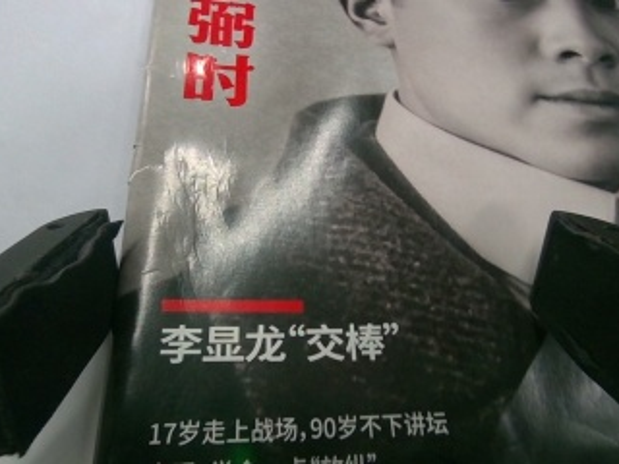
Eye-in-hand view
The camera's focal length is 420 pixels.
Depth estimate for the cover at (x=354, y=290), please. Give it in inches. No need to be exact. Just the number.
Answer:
4
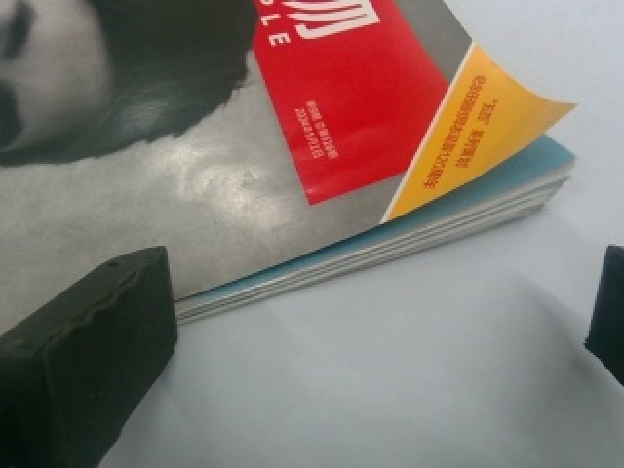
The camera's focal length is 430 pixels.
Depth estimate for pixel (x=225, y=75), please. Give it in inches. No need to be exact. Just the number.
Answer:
5
